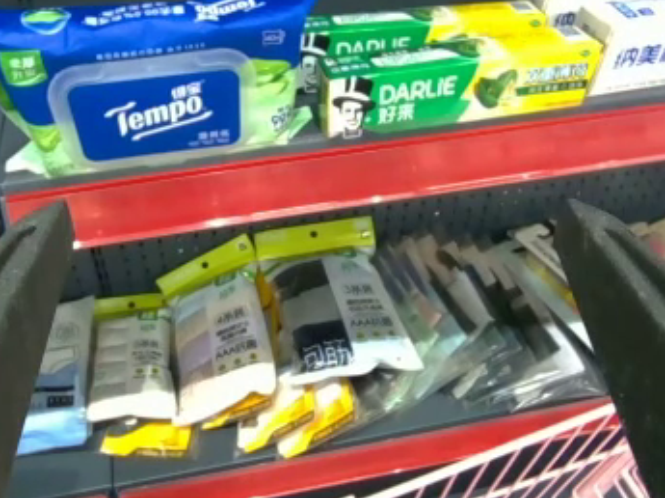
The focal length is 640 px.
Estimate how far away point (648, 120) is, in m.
0.53
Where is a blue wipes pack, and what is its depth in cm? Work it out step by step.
Position in the image: (137, 83)
Opposite edges: (132, 4), (147, 162)
Apparent size = sqrt((147 - 132)**2 + (162 - 4)**2) = 159 px
Actual size ~ 9.7 cm
Distance from the camera = focal length * actual size / apparent size = 640 * 9.7 / 159 = 39.0 cm
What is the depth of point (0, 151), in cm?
43.6
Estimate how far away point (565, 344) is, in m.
1.06
